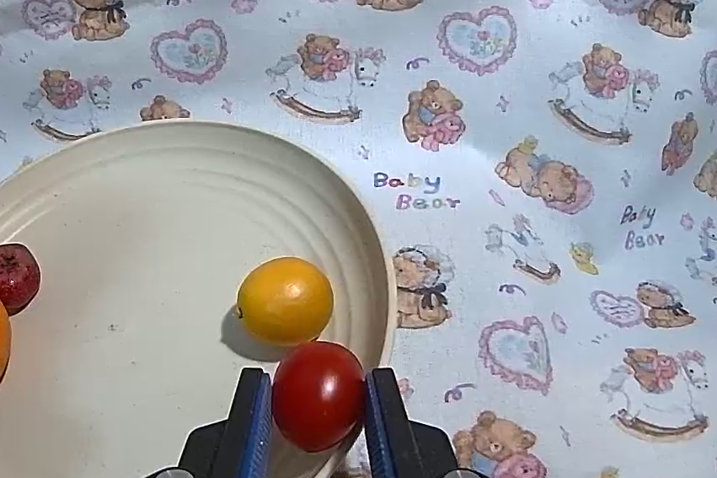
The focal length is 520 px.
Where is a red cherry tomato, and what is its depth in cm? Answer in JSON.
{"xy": [318, 379], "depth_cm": 11.7}
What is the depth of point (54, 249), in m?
0.203
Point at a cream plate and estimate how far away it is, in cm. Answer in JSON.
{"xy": [146, 223], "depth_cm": 20.8}
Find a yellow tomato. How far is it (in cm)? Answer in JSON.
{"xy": [286, 299], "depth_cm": 15.4}
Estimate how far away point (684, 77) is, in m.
0.187
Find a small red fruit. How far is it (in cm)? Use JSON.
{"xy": [10, 269], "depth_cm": 17.7}
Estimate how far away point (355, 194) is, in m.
0.182
